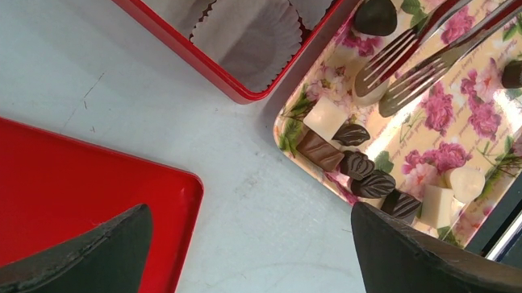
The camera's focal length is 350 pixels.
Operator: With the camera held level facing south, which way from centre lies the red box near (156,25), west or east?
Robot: east
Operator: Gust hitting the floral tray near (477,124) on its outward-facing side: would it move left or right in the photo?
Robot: left
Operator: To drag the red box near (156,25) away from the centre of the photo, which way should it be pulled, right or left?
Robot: left
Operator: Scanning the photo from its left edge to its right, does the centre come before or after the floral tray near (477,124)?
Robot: before
